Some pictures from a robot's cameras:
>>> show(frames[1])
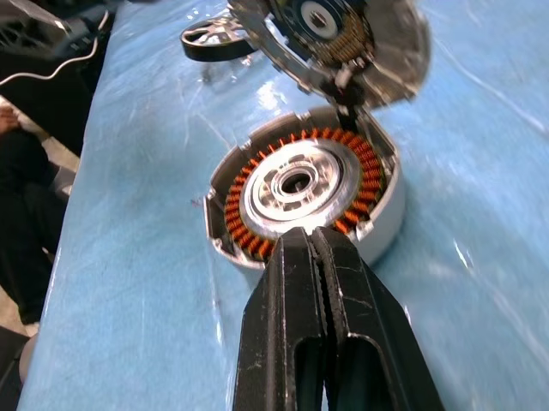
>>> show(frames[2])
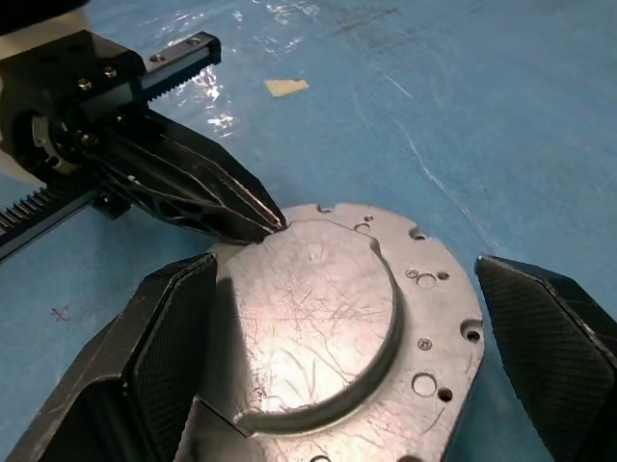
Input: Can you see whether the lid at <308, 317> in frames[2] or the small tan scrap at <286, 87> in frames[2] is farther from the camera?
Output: The small tan scrap
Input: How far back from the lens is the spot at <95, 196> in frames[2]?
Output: 13.5 cm
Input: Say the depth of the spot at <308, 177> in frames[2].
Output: 19.5 cm
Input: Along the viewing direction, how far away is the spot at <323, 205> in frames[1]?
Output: 14.4 cm
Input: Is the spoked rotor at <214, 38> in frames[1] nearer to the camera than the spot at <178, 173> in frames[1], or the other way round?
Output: The spot at <178, 173> in frames[1]
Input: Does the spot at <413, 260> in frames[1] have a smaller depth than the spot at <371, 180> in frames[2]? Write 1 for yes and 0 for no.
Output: 1
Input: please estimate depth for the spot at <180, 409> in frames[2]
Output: 7.6 cm
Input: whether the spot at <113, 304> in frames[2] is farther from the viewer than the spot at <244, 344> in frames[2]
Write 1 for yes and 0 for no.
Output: 1
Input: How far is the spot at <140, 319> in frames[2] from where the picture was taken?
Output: 6.8 cm
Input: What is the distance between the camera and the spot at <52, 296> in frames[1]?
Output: 22.4 cm
